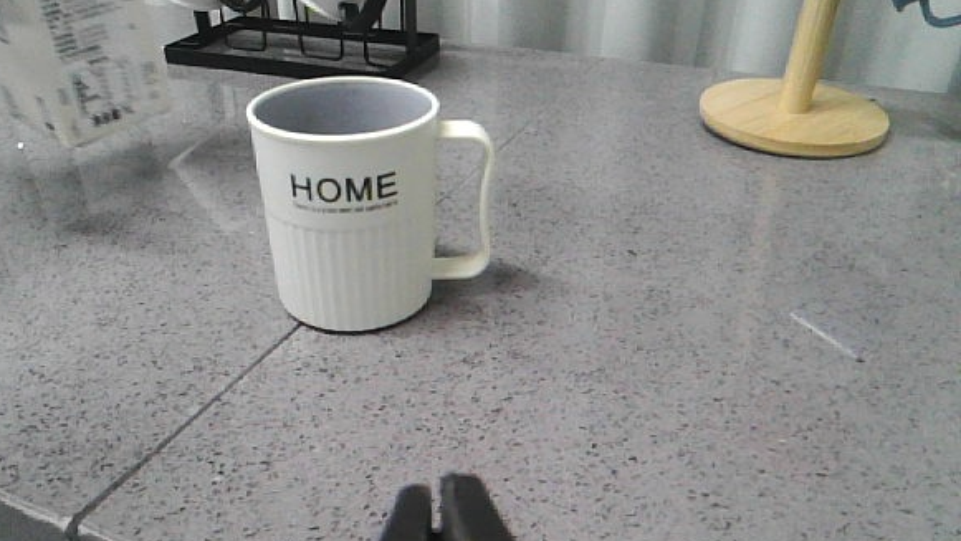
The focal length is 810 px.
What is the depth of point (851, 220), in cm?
47.1
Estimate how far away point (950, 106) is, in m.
0.63
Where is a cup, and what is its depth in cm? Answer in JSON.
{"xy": [353, 205], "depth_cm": 33.9}
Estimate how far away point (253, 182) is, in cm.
52.0
